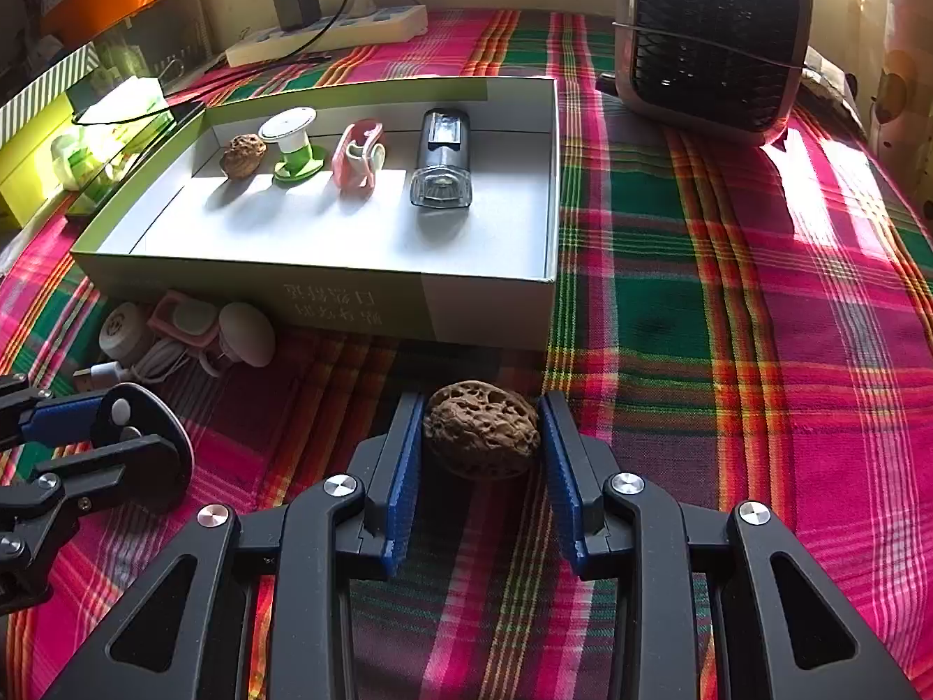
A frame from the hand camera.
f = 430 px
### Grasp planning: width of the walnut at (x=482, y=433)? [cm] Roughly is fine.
About 3 centimetres.

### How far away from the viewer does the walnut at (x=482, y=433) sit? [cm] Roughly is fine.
I'd say 10 centimetres.

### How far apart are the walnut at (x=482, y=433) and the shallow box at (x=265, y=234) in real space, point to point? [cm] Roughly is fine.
16 centimetres or so.

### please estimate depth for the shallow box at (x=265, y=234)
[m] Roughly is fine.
The depth is 0.19 metres.

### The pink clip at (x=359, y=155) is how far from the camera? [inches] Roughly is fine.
The depth is 8 inches.

